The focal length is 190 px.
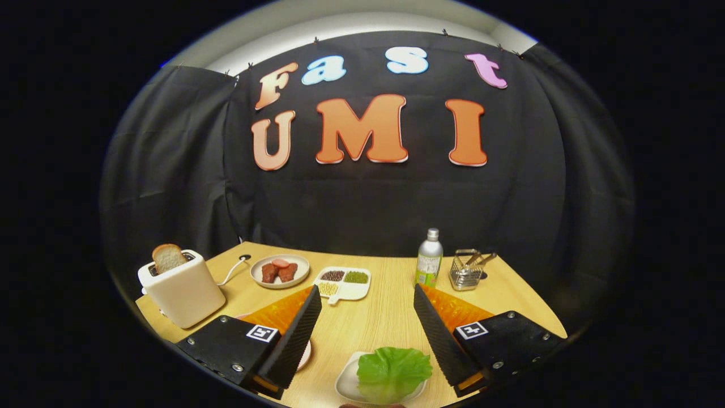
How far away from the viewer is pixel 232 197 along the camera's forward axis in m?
0.93

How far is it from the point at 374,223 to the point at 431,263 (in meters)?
0.38

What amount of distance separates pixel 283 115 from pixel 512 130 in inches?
41.12

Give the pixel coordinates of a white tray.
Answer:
(346, 384)

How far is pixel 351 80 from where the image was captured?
61.2 centimetres

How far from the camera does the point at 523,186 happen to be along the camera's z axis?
0.56 meters

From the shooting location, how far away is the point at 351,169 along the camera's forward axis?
2.351 ft

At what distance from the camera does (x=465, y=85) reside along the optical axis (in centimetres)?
51.6

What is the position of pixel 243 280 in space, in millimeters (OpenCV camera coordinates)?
(-400, 254, 463)

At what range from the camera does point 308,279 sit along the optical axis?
51.7 centimetres

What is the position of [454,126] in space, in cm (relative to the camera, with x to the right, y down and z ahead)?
(32.6, -36.8, 57.7)

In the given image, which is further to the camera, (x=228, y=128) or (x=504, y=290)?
(x=228, y=128)

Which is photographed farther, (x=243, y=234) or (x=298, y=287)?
(x=243, y=234)

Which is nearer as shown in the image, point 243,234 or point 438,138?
point 438,138

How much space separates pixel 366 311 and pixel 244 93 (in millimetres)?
1438

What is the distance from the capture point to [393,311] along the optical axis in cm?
36.5

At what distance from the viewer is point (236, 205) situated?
0.94 m

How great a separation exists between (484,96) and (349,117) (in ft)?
1.94

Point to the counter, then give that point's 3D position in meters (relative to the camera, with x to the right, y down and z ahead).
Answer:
[374,317], at (0.014, 0.269, 0.349)
